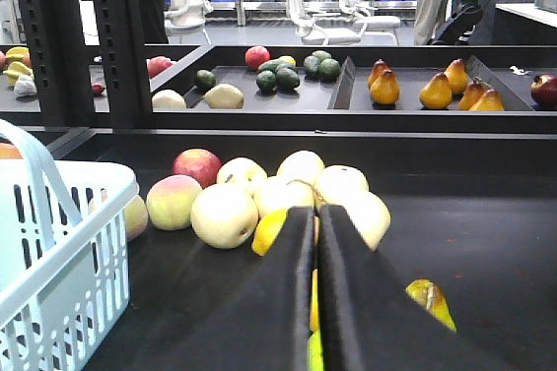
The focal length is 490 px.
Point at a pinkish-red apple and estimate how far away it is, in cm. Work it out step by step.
Position in the image: (257, 55)
Edge pixels: (246, 63), (265, 49)
Size in pixels = sqrt((265 - 246)^2 + (63 - 49)^2) = 24 px
True size: about 7.6 cm
Depth = focal length * true size / size in pixels = 490 * 7.6 / 24 = 155.2 cm
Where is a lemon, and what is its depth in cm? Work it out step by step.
Position in the image: (268, 228)
Edge pixels: (256, 252), (277, 211)
Size in pixels = sqrt((277 - 256)^2 + (252 - 211)^2) = 46 px
True size: about 5.5 cm
Depth = focal length * true size / size in pixels = 490 * 5.5 / 46 = 58.6 cm
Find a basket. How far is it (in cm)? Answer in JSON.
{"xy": [64, 282], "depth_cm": 40.1}
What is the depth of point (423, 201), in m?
0.76
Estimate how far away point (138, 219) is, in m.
0.65
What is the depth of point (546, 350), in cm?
47.1
